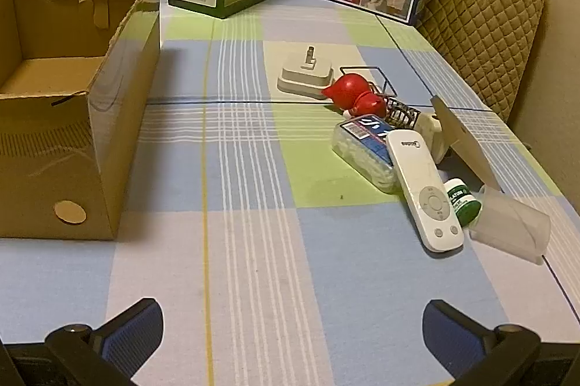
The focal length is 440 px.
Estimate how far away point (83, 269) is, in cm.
29.0
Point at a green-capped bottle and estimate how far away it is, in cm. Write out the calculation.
Location: (462, 201)
Opposite edges: (452, 178), (474, 221)
Apparent size = √((474 − 452)² + (221 − 178)²) = 48 px
Physical size ≈ 4.2 cm
Distance = focal length × physical size / apparent size = 440 × 4.2 / 48 = 38.5 cm
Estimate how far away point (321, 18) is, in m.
0.715
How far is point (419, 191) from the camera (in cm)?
35.4
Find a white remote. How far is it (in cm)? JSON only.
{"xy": [424, 192], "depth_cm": 35.5}
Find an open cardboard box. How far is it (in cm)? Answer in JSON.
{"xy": [14, 108], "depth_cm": 22.2}
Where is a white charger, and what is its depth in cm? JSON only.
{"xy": [306, 73], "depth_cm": 49.5}
